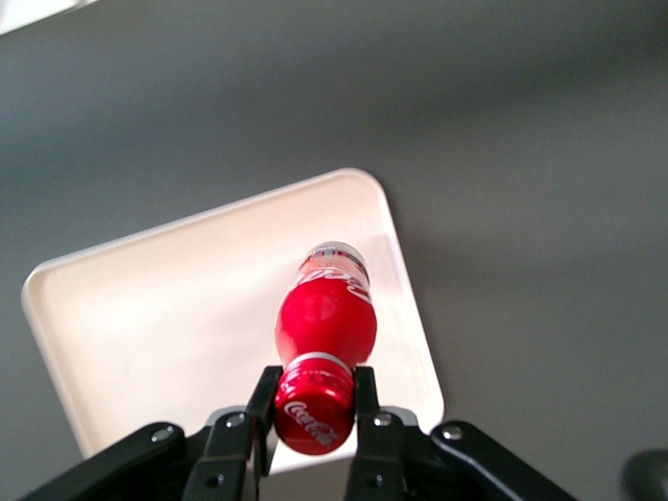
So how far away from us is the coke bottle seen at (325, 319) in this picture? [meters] 0.165
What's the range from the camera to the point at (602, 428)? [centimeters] 36.4
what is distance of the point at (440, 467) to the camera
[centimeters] 9.6
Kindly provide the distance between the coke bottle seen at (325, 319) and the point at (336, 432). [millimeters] 48
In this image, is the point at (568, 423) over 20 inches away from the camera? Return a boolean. False
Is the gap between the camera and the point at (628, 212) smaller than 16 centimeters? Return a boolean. False
